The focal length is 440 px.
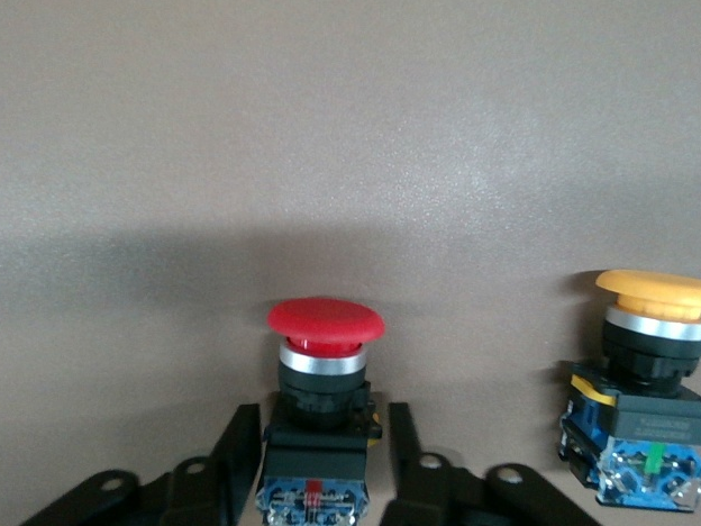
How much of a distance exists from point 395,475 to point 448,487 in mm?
31

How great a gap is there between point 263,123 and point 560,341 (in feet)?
0.449

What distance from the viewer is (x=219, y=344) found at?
161 mm

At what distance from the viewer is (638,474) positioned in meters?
0.141

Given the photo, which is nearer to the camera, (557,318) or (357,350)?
(357,350)

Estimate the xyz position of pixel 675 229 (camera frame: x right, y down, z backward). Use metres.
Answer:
(0.122, -0.012, -0.162)

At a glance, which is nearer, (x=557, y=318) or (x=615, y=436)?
(x=615, y=436)

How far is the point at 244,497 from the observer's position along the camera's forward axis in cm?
13.3

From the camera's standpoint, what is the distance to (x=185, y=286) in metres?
0.159

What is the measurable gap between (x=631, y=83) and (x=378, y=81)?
93mm

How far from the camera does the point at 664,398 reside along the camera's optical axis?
13.8cm

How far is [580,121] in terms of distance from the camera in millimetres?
158

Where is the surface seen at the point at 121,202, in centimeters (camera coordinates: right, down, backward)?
(-8.2, -2.2, -15.6)

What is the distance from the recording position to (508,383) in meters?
0.165

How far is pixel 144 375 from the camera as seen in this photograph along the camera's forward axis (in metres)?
0.162

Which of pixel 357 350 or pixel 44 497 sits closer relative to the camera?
pixel 357 350

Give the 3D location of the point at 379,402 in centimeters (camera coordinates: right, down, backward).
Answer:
(1.1, 5.3, -16.5)

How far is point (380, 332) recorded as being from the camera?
0.450ft

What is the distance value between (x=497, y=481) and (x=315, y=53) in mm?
145

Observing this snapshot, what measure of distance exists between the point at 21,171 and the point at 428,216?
0.482 ft

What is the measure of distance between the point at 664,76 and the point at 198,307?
190 mm
